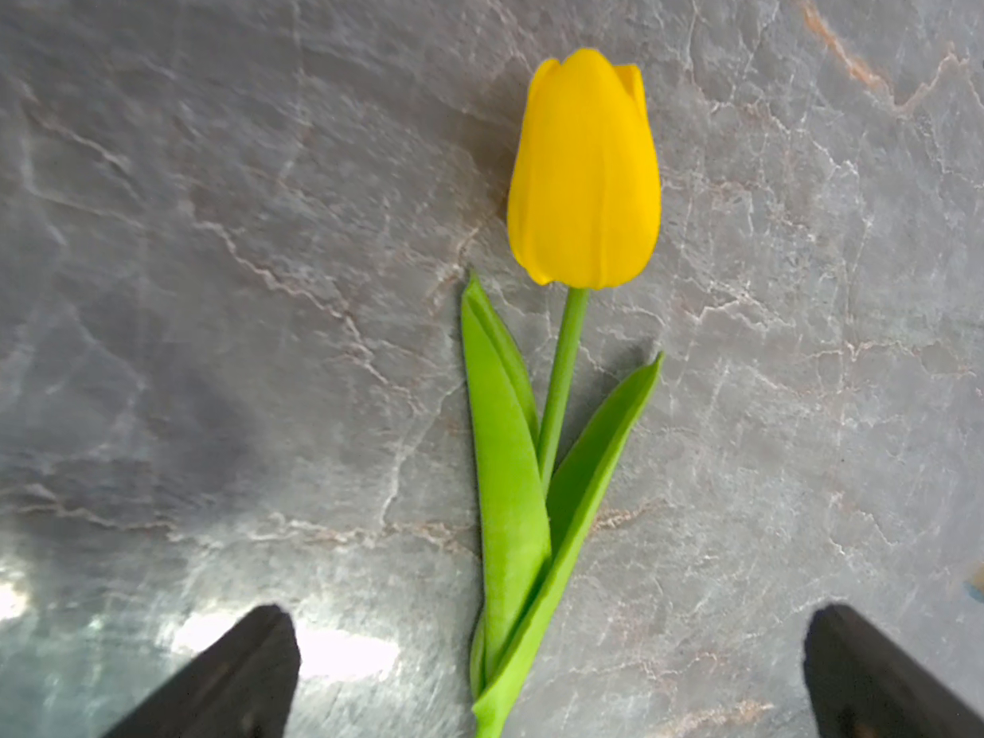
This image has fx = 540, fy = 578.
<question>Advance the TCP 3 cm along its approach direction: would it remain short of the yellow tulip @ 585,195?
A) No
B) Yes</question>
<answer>B</answer>
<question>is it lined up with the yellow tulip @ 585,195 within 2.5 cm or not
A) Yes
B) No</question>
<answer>B</answer>
